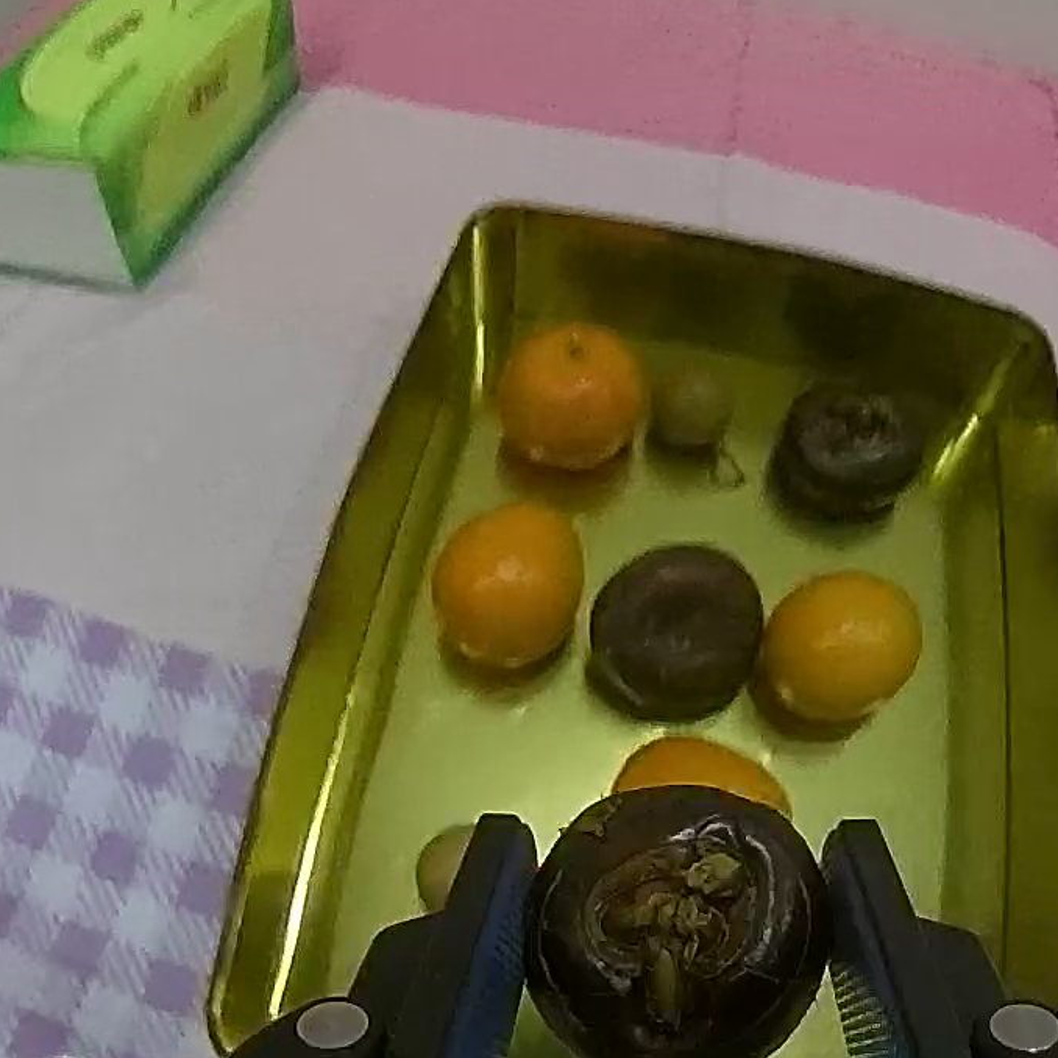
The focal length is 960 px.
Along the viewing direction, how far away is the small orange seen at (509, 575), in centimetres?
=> Looks like 22.8 cm.
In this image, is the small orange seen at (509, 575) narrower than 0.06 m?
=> Yes.
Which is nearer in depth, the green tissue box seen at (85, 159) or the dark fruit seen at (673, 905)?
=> It looks like the dark fruit is nearer.
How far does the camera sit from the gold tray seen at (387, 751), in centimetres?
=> 23.5 cm.
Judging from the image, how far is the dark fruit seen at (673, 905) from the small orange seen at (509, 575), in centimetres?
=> Looks like 13.5 cm.
